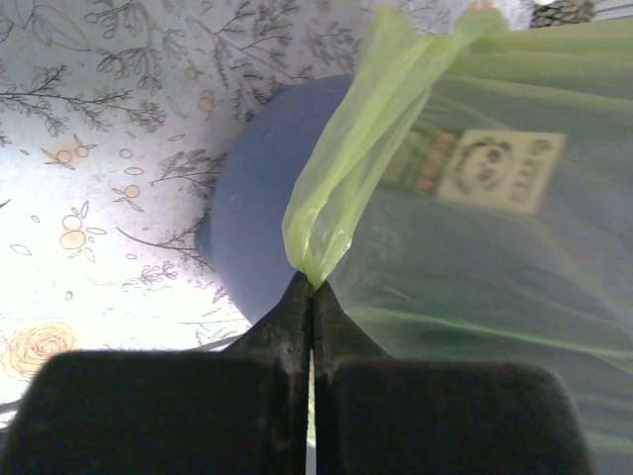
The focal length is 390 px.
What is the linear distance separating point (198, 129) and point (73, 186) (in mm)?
83

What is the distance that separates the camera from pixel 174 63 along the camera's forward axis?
22.9cm

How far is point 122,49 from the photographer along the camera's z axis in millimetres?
207

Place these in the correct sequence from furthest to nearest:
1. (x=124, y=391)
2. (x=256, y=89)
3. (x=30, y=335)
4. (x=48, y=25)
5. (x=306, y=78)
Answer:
(x=306, y=78) → (x=256, y=89) → (x=30, y=335) → (x=48, y=25) → (x=124, y=391)

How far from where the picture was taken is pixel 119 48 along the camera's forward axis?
206 mm

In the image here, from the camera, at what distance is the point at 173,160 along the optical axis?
0.810ft

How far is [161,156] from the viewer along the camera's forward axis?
0.789 ft

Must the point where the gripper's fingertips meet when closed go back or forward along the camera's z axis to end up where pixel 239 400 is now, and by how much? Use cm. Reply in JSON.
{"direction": "back", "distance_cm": 11.7}

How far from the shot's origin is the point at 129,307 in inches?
9.96

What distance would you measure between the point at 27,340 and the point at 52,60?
15.2 centimetres

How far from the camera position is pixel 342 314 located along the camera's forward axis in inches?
4.10

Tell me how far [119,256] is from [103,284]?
0.019 meters

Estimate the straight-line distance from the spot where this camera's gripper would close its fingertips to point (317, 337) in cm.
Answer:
6.2

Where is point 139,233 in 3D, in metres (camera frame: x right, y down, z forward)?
(-0.113, -0.007, 0.245)

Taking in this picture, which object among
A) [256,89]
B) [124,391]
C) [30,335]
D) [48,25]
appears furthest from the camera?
[256,89]

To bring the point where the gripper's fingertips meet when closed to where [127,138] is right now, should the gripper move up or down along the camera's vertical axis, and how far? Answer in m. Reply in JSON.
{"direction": "up", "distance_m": 0.078}

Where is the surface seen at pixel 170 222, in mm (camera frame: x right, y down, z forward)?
(-98, -15, 258)

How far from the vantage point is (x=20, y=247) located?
0.199 m

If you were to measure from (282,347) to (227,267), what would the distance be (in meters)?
0.158

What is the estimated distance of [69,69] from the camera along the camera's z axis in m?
0.193

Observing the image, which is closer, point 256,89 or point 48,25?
point 48,25

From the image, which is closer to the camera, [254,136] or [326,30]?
[254,136]

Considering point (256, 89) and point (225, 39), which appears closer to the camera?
point (225, 39)

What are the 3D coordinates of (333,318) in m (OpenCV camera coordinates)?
(0.005, 0.019, 0.101)

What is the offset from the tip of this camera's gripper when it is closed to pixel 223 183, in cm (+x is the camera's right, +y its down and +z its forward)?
(-5.7, -5.3, 9.0)

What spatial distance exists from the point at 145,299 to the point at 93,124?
0.116 m

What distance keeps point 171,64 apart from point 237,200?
0.093m
